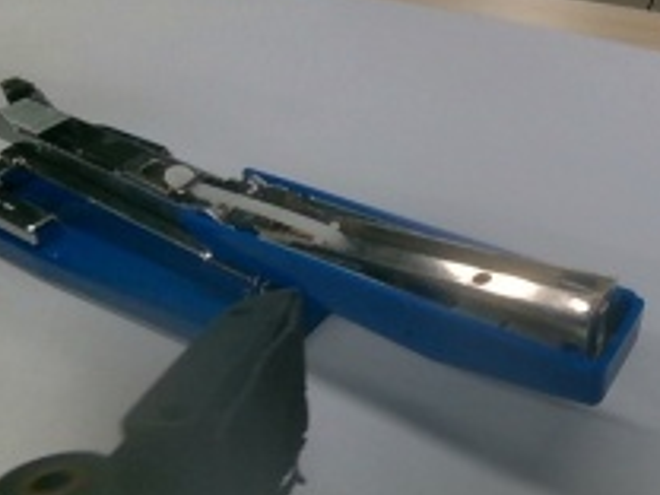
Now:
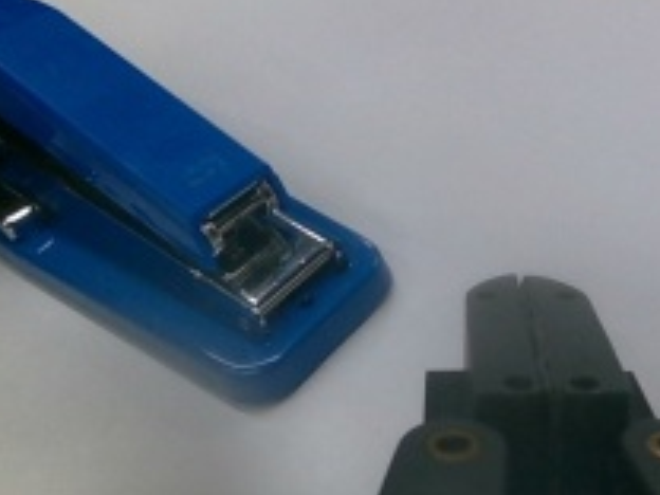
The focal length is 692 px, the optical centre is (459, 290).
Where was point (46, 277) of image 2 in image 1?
[66, 276]
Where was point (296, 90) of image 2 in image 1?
[275, 126]
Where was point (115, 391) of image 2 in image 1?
[135, 362]
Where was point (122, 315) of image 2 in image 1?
[138, 299]
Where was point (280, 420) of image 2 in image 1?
hidden
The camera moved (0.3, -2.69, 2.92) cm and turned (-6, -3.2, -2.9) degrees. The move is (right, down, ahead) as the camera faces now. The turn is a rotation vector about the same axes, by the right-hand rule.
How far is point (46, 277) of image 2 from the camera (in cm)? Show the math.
Match in image 1: (66, 276)
Lens distortion: small
Without the rotation = (66, 276) rotated by (6, 3.2, 2.9) degrees = (115, 186)
Shift in y = 186 − 277 = -91 px
Pixels from centre = 186 − 290 = -104 px
Depth = (focal length × move down − pixels from centre × move ahead) / shift = (692 × (-2.69) − (-104) × 2.92) / (-91) = (-1861.48 − (-303.68)) / (-91) = -1557.8 / (-91) = 17.1 cm
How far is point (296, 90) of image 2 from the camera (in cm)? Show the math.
Match in image 1: (275, 126)
Lens distortion: small
Without the rotation = (275, 126) rotated by (6, 3.2, 2.9) degrees = (321, 42)
Shift in y = 42 − 90 = -48 px
Pixels from centre = 42 − 290 = -248 px
Depth = (focal length × move down − pixels from centre × move ahead) / shift = (692 × (-2.69) − (-248) × 2.92) / (-48) = (-1861.48 − (-724.16)) / (-48) = -1137.32 / (-48) = 23.7 cm
